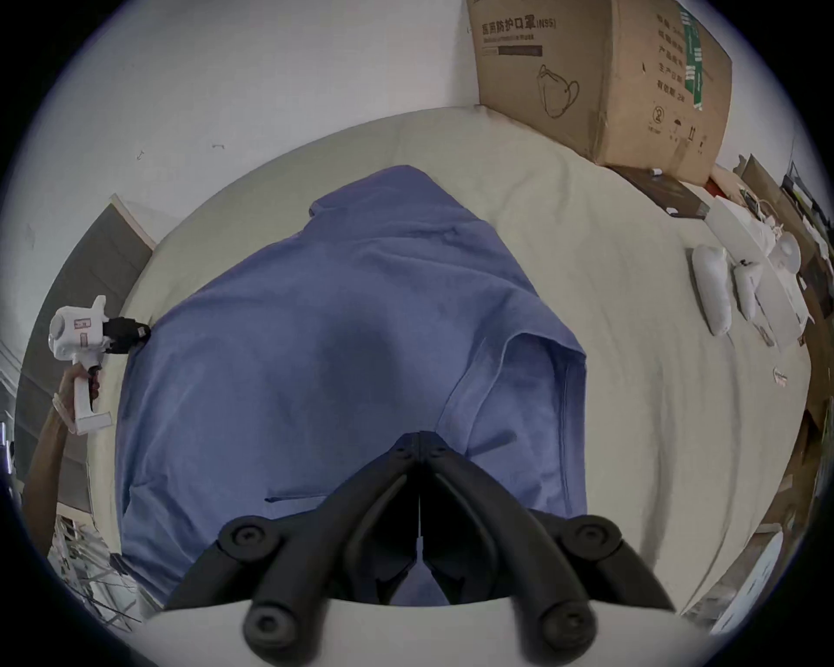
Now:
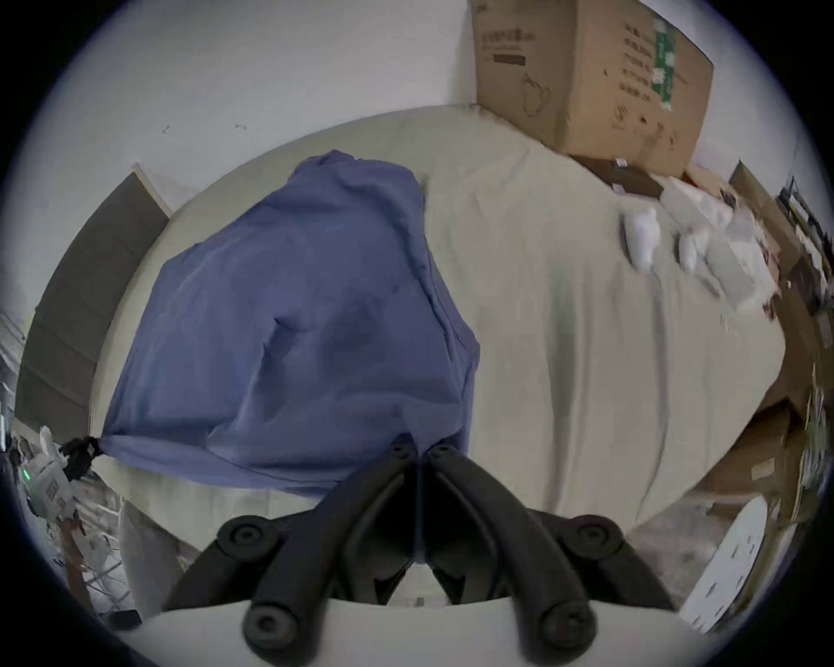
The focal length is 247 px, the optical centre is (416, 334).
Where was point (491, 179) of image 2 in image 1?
[541, 207]
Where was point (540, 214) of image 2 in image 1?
[615, 265]
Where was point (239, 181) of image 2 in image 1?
[219, 210]
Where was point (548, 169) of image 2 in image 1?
[597, 188]
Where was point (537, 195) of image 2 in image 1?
[601, 231]
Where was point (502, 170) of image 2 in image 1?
[549, 192]
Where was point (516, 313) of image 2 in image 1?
[613, 448]
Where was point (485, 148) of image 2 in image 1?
[515, 159]
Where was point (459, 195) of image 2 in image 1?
[508, 235]
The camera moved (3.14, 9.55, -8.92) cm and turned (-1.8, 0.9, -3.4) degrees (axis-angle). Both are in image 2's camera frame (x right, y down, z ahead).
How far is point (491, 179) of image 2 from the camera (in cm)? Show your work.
Same point in image 1: (541, 207)
Lens distortion: too large to triangulate
Estimated depth: about 32.2 cm
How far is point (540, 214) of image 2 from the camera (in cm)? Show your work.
Same point in image 1: (615, 265)
Lens distortion: too large to triangulate
Estimated depth: about 27.2 cm
